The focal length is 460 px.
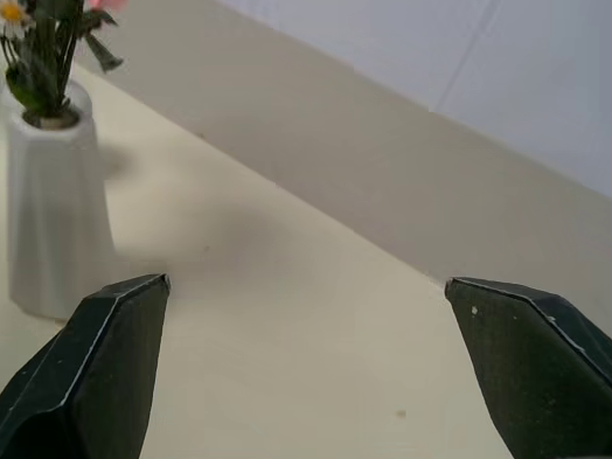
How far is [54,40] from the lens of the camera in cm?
23.0

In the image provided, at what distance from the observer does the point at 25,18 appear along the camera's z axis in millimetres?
219

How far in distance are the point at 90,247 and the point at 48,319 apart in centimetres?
7.8

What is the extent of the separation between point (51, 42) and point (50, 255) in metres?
0.122

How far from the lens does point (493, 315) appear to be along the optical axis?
88mm

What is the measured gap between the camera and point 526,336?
3.05 inches

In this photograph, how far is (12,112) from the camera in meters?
0.246

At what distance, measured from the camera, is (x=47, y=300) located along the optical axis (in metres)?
0.291

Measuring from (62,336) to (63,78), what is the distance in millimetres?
224

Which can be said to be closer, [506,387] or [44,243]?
[506,387]

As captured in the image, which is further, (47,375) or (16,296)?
(16,296)

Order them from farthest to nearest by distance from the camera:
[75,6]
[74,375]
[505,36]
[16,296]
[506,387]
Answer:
[505,36]
[16,296]
[75,6]
[506,387]
[74,375]

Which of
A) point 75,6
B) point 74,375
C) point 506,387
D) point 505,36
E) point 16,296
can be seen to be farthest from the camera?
point 505,36

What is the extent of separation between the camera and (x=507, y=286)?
0.293ft

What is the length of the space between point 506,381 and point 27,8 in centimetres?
25.7

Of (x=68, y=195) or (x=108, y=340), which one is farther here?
(x=68, y=195)

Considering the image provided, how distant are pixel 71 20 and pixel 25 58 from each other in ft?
0.102

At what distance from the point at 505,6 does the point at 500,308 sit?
709mm

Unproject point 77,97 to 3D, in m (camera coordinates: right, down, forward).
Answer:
(-0.135, -0.078, 0.265)

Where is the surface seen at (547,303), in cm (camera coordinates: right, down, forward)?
(3.9, 1.2, 7.7)

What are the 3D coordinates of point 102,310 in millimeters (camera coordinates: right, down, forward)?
(-32, 13, 71)

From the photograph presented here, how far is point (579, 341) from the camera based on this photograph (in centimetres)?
6.9

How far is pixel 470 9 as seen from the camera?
69.2 centimetres
